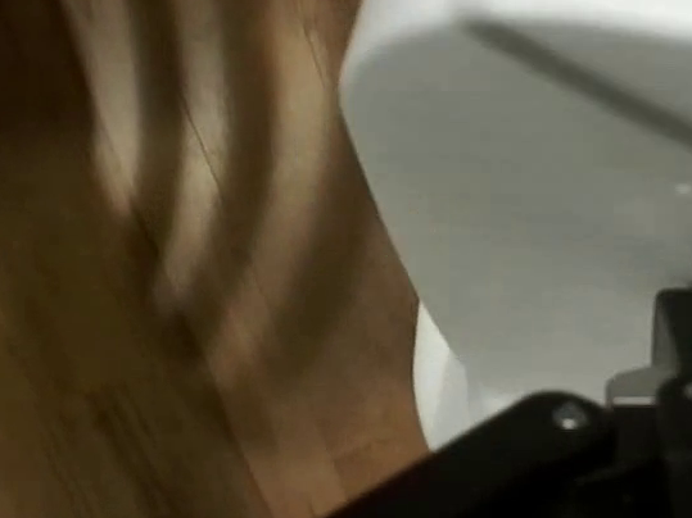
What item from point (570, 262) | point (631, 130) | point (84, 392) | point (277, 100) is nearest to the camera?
point (631, 130)

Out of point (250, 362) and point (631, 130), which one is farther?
point (250, 362)

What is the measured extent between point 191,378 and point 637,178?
1.018 metres

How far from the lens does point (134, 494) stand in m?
1.175

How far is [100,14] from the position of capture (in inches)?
42.24

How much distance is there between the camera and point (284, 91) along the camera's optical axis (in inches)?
40.19

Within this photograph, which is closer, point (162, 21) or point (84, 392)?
point (162, 21)

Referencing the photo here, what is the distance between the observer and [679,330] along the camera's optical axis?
14.4cm

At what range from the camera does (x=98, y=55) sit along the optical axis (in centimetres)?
108.4

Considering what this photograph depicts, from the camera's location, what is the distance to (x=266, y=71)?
1023mm

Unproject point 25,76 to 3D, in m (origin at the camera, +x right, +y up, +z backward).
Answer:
(-0.339, 0.199, -1.118)

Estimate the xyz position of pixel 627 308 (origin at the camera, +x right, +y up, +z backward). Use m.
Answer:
(0.054, -0.010, -0.177)

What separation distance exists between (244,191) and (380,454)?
0.326m

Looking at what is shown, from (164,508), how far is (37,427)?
178 mm

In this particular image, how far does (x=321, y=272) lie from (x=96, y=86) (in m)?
0.313

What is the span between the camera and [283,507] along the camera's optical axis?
1.115 meters

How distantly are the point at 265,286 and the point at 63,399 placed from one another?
29.2cm

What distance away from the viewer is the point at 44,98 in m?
1.115

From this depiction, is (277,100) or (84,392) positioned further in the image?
(84,392)

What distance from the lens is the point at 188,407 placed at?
1130 mm

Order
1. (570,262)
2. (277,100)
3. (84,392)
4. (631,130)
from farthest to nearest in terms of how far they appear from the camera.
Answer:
(84,392)
(277,100)
(570,262)
(631,130)

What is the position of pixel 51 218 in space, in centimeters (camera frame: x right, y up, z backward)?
(-31.9, 4.5, -114.2)

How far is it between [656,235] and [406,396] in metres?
0.906
